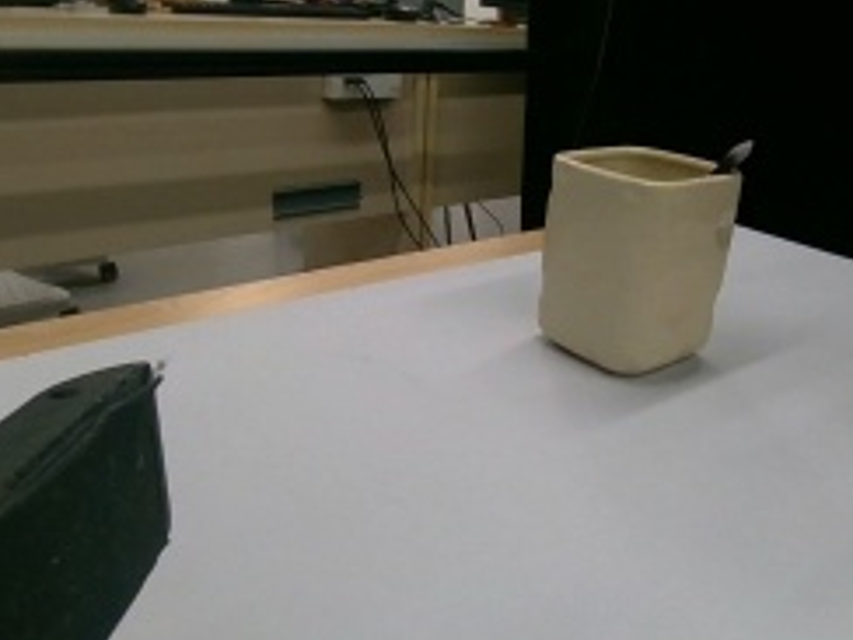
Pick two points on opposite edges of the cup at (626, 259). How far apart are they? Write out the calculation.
True size ≈ 9.5 cm
Edge pixels: (544, 246), (720, 274)
Apparent size = √((720 - 544)² + (274 - 246)²) = 178 px
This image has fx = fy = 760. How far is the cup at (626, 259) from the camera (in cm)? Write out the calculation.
Distance = focal length · true size / apparent size = 760 · 9.5 / 178 = 40.6 cm
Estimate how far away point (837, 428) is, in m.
0.375
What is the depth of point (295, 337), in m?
0.444
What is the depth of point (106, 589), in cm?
7.7
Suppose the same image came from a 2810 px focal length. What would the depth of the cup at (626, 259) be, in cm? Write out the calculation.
Distance = focal length · true size / apparent size = 2810 · 9.5 / 178 = 150.0 cm
